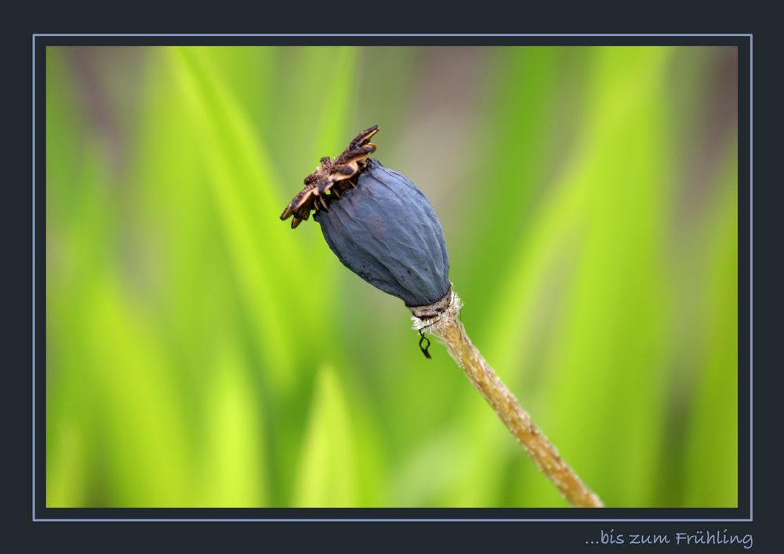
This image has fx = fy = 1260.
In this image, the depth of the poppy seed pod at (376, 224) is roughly one hundred seventy-five millimetres.
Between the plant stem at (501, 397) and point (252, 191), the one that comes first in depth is the plant stem at (501, 397).
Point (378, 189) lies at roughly one hundred seventy-six millimetres from the camera.
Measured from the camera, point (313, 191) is one hundred seventy millimetres away.
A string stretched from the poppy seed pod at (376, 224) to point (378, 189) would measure five millimetres.
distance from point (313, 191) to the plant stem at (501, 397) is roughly forty millimetres
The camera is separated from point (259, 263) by two hundred sixty-five millimetres.
